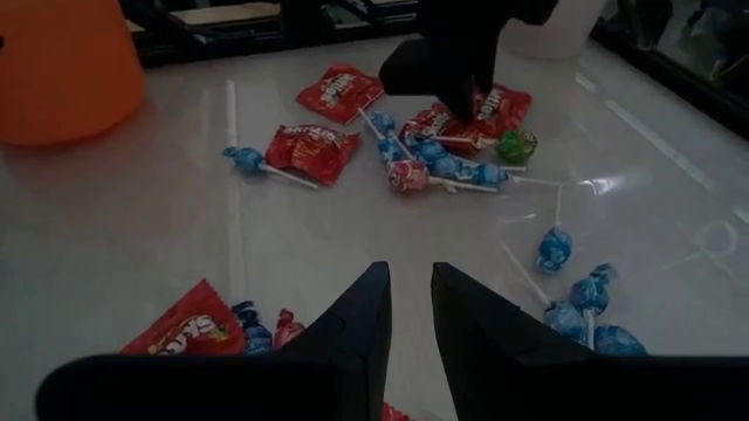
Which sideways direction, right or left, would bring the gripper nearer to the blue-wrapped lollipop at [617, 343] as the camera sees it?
right
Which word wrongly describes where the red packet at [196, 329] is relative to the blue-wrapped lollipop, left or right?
right
